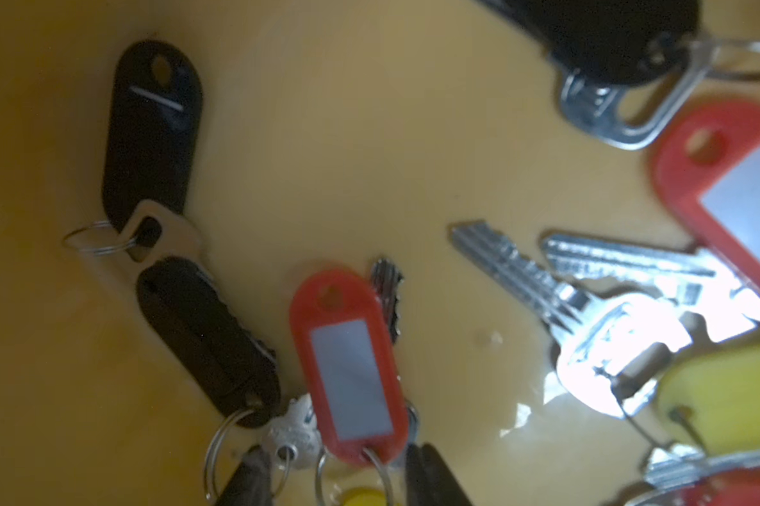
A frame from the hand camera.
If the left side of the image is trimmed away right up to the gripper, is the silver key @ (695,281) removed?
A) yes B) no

B

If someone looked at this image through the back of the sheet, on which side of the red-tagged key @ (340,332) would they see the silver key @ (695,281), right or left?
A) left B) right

A

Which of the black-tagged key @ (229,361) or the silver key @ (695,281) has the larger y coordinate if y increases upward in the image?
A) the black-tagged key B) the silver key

B

